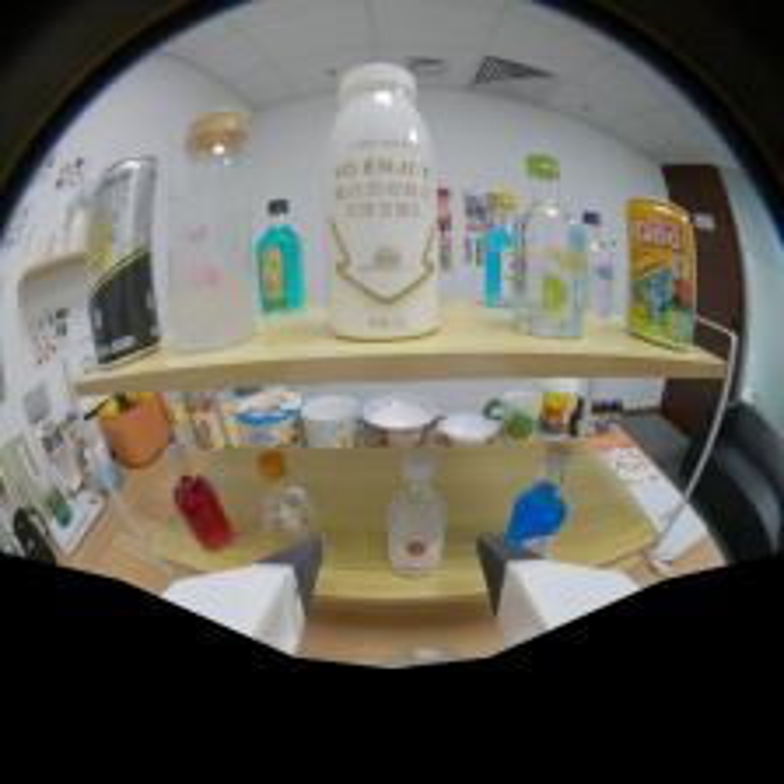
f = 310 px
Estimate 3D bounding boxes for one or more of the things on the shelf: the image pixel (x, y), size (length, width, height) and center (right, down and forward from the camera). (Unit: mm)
- clear bottle: [418, 519], [34, 26, 99], [16, 87, 181] mm
- clear bottle: [288, 516], [35, 24, 98], [-68, 89, 185] mm

